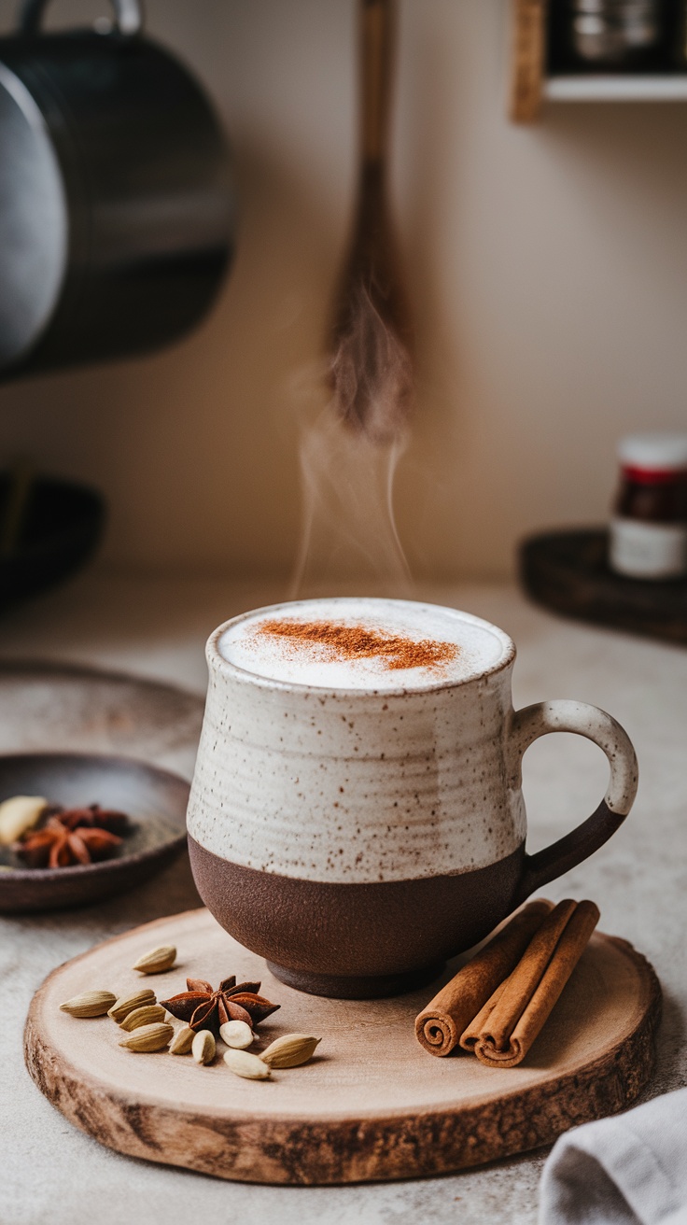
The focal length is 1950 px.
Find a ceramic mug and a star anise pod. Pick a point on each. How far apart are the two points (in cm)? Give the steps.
Ceramic mug: pixel (375, 801), depth: about 51.3 cm
Star anise pod: pixel (219, 1005), depth: about 53.3 cm
Offset across the image: about 7.1 cm
Depth offset = 53.3 - 51.3 = 2.0 cm
Distance = sqrt(offset across the image^2 + depth offset^2) = sqrt(7.1^2 + 2.0^2) = 7.4 cm
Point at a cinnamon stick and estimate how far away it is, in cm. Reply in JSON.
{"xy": [478, 981], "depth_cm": 53.3}
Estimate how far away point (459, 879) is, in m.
0.521
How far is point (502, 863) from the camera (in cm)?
53.2
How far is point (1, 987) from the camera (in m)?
0.592
